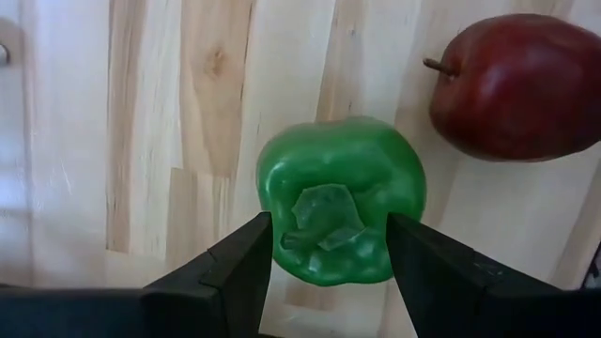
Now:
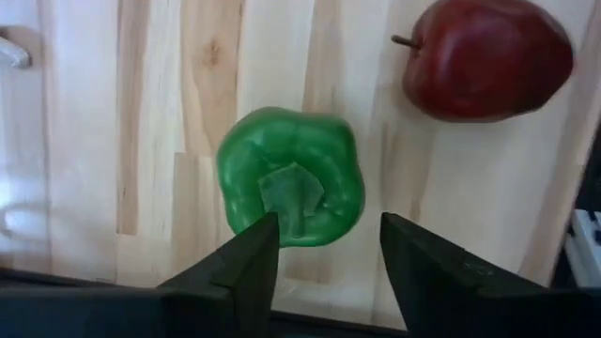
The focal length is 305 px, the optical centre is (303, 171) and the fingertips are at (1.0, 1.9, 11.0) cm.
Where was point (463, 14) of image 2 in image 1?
[514, 44]
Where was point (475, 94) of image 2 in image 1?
[520, 136]
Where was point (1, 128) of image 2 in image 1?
out of view
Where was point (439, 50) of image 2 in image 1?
[482, 82]
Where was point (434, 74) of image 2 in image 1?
[473, 108]
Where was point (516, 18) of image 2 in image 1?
[576, 54]
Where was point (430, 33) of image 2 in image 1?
[471, 60]
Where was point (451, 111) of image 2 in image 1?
[488, 150]
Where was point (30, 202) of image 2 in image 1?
[9, 210]
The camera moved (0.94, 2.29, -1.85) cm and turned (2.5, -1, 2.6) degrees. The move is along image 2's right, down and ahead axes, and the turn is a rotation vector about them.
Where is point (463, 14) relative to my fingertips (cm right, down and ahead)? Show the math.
In image 1: (514, 44)
Lens distortion: small
With the camera's turn undone = (514, 44) rotated by (-2.5, 1, -2.6) degrees = (512, 48)
Shift in x = 512 − 463 = 49 px
Pixels from centre = 512 − 303 = 209 px
Depth = (focal length × move right − pixels from centre × move ahead) / shift = (305 × 0.94 − 209 × (-1.85)) / 49 = (286.7 − (-386.65)) / 49 = 673.35 / 49 = 13.7 cm
Right of the camera = (x − centre x) × depth / focal length = (463 − 303) × 13.7 / 305 = 7.2 cm
Down from the camera = (y − centre y) × depth / focal length = (14 − 171) × 13.7 / 305 = -7.1 cm
From the fingertips = (right, down, depth) − fingertips = (7.2, -7.1, 13.7) − (1.0, 1.9, 11.0) = (6.2, -9.0, 2.7) cm
Would the fingertips close on that exact spot? no
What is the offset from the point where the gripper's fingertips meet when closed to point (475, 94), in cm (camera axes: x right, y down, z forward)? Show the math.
In image 1: (520, 136)
Lens distortion: small
With the camera's turn undone = (520, 136) rotated by (-2.5, 1, -2.6) degrees = (526, 139)
Shift in x = 526 − 475 = 51 px
Pixels from centre = 526 − 303 = 223 px
Depth = (focal length × move right − pixels from centre × move ahead) / shift = (305 × 0.94 − 223 × (-1.85)) / 51 = (286.7 − (-412.55)) / 51 = 699.25 / 51 = 13.7 cm
Right of the camera = (x − centre x) × depth / focal length = (475 − 303) × 13.7 / 305 = 7.7 cm
Down from the camera = (y − centre y) × depth / focal length = (94 − 171) × 13.7 / 305 = -3.5 cm
From the fingertips = (right, down, depth) − fingertips = (7.7, -3.5, 13.7) − (1.0, 1.9, 11.0) = (6.7, -5.4, 2.7) cm
Would the fingertips close on that exact spot? no
